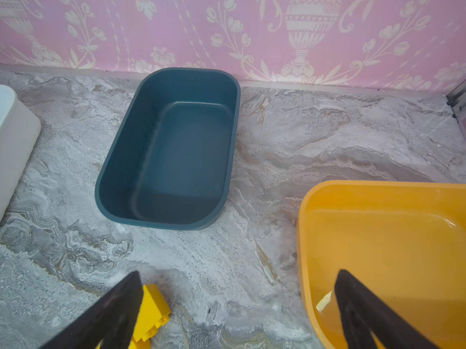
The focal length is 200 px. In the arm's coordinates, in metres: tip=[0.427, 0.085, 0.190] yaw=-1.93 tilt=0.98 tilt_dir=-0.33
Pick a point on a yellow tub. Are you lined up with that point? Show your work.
Yellow tub: at (409, 236)
Spot straight below the gripper: (239, 286)
Offset right in the image ≈ 0.229 m
Offset up in the image ≈ 0.053 m
Image right, in the arm's axes = (cos(yaw), sin(yaw)) = (cos(-1.93), sin(-1.93)) = (-0.352, -0.936)
Image up, in the arm's axes = (-sin(yaw), cos(yaw)) = (0.936, -0.352)
Move = offset right × image right + offset up × image up = 0.229 × (-0.352, -0.936) + 0.053 × (0.936, -0.352) = (-0.031, -0.233) m
Target = tip + move = (0.427, 0.085) + (-0.031, -0.233) = (0.396, -0.148) m
Distance to move = √((-0.031)² + (-0.233)²) = 0.235 m
Lined up (within 0.02 m)? 0.235 ≥ 0.02, so no
